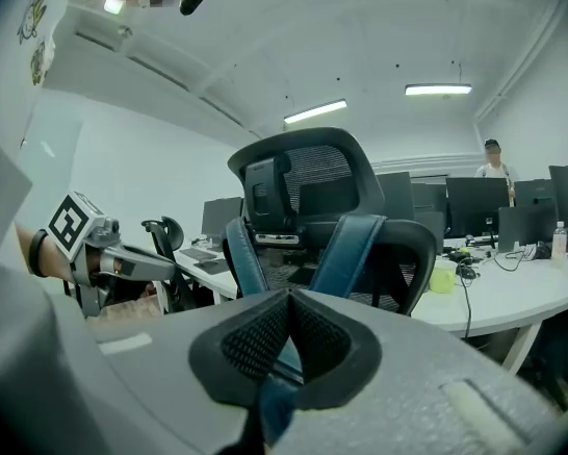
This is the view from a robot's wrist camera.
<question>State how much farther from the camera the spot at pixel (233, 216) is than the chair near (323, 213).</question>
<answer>91.2 centimetres</answer>
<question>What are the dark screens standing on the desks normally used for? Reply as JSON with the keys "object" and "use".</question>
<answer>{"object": "computer monitor", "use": "displaying images and text from a computer"}</answer>
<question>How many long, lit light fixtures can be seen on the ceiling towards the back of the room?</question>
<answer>Two light fixtures</answer>
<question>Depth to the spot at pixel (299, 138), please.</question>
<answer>22.2 centimetres</answer>
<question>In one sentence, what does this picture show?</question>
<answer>A wide-angle view from a gripper whose dark, ridged fingertips hold a blue strap in front of a black office chair, with desks and monitors around a white room and a person in a cap in the background.</answer>
